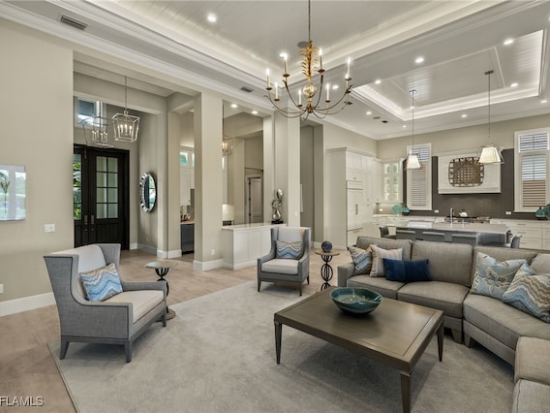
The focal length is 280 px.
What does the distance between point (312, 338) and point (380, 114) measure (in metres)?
6.38

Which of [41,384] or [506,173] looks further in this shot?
[506,173]

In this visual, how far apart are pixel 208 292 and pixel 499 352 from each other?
3.54m

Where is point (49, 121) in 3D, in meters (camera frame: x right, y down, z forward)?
(-2.99, -1.13, 3.86)

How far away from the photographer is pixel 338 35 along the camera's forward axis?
4356 millimetres

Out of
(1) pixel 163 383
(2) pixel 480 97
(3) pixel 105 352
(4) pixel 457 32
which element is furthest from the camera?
(2) pixel 480 97

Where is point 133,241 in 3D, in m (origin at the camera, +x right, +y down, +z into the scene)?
(-3.95, 0.99, 8.02)

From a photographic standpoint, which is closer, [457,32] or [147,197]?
[457,32]

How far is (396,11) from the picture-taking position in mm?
3752

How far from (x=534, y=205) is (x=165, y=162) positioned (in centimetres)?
937

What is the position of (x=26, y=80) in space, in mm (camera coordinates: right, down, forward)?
(-3142, -1591, 3692)

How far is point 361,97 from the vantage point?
6.15m

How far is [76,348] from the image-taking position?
2.74 m

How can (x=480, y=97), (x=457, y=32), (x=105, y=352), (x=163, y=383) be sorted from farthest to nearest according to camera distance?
1. (x=480, y=97)
2. (x=457, y=32)
3. (x=105, y=352)
4. (x=163, y=383)

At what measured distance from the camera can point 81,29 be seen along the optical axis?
3885 millimetres

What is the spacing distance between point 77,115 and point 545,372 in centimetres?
889

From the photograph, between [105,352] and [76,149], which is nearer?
[105,352]

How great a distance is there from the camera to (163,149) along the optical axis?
23.0ft

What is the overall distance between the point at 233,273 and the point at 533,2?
5664mm

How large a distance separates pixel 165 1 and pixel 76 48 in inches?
56.6

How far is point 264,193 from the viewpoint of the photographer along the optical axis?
708 centimetres

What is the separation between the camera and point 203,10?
12.7 ft

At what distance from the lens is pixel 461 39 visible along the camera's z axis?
3.80 metres
